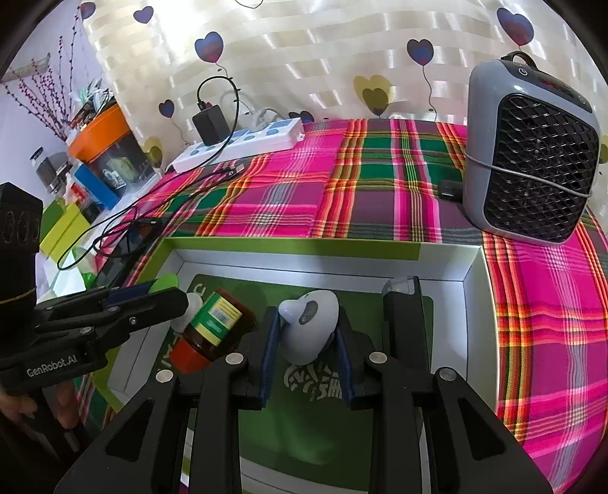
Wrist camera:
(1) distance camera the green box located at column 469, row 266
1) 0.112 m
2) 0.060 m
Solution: 1
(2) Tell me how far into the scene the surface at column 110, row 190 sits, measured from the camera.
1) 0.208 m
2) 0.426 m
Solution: 2
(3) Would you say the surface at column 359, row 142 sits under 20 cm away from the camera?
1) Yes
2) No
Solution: 2
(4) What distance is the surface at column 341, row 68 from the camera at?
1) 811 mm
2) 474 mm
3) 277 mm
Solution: 3
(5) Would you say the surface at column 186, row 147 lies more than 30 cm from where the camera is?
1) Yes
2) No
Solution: 1
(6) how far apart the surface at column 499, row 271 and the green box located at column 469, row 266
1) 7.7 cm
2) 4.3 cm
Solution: 2
